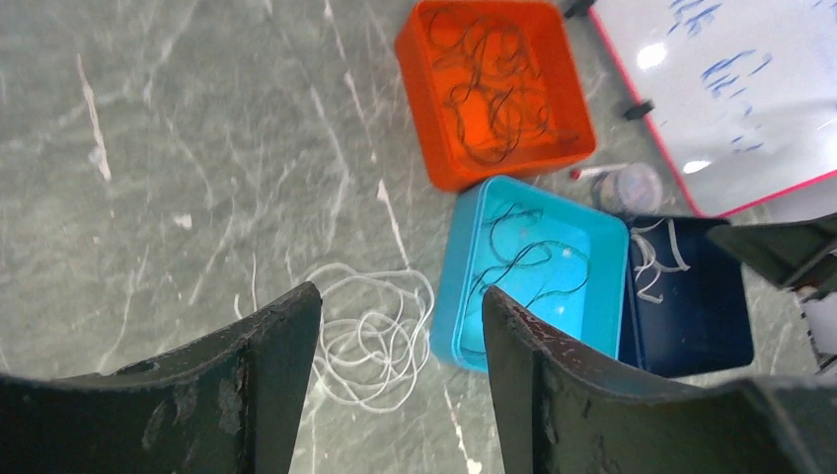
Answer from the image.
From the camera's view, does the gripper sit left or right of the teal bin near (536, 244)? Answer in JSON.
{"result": "left"}
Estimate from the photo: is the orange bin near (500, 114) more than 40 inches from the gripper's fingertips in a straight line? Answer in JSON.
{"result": false}
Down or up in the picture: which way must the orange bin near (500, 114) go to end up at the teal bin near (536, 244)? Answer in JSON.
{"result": "down"}
